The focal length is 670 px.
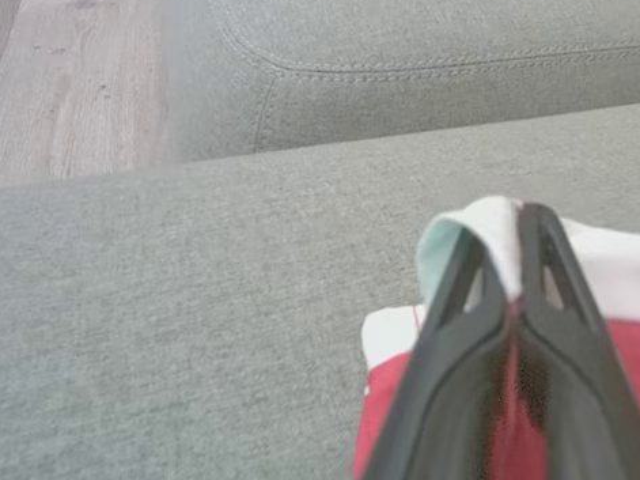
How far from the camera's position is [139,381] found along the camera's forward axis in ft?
0.555

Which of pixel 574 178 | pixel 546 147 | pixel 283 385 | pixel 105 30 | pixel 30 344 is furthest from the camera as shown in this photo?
pixel 105 30

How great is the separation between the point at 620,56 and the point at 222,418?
36.7 centimetres

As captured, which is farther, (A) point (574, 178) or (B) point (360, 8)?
(B) point (360, 8)

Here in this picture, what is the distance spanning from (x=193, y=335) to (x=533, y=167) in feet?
0.416

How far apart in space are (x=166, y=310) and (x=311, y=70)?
0.237 m

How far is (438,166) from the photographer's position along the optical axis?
0.241 metres

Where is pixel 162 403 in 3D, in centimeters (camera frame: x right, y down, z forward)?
(-3.2, 3.5, 16.3)

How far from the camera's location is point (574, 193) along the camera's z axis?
214 mm

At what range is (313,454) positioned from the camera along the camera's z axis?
0.481ft

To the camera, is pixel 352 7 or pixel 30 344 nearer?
pixel 30 344

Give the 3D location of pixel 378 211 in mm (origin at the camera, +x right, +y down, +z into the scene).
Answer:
(19, -9, 217)

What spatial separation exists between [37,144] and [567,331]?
0.957m

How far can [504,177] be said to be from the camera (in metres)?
0.227

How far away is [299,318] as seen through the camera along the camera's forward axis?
18.0 cm

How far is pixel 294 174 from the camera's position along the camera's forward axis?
245 millimetres

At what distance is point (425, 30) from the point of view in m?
0.399

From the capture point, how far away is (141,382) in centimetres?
16.8

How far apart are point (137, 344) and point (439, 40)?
285 mm

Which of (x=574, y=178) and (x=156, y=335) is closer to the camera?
(x=156, y=335)

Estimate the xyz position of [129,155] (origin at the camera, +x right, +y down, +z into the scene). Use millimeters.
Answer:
(-227, -107, 910)

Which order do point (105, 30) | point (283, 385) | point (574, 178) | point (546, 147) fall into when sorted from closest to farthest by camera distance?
point (283, 385)
point (574, 178)
point (546, 147)
point (105, 30)

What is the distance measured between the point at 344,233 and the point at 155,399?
0.071 meters
